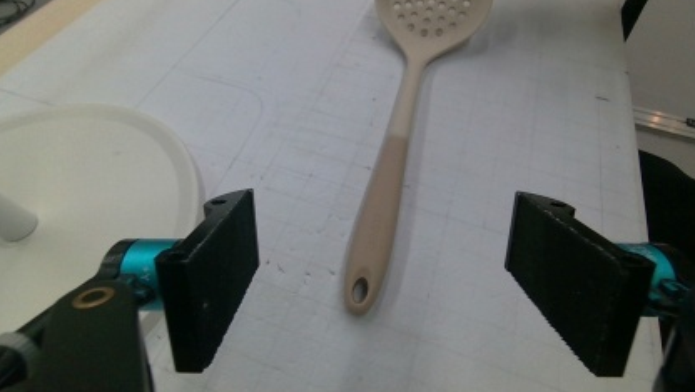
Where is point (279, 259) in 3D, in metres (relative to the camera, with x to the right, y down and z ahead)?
(-0.041, 0.038, 0.218)

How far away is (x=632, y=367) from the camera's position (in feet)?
0.61

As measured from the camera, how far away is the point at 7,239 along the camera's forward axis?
0.683ft

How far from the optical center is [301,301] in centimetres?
20.4

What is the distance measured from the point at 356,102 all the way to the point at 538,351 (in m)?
0.21

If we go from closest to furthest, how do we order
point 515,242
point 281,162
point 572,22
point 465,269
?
point 515,242, point 465,269, point 281,162, point 572,22

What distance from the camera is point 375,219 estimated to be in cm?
21.4

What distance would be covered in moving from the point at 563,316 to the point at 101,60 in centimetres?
38.6

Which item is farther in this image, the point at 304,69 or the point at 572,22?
the point at 572,22

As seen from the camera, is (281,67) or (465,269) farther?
(281,67)

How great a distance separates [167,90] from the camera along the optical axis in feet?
0.98

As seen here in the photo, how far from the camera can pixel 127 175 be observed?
238 millimetres

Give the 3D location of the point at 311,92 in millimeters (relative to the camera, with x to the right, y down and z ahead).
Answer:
(-30, -85, 298)

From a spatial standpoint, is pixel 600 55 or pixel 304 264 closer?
pixel 304 264

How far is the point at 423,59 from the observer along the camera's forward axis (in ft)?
1.02

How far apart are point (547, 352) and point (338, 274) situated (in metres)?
0.12

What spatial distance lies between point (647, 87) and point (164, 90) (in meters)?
1.27

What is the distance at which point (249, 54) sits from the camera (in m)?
0.33

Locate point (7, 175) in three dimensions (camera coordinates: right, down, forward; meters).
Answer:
(-0.223, -0.013, 0.237)

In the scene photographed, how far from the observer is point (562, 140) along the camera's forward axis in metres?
0.27

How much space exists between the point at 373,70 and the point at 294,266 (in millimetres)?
187

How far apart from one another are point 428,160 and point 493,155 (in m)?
0.05

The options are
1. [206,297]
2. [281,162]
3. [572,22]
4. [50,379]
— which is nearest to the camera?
[50,379]
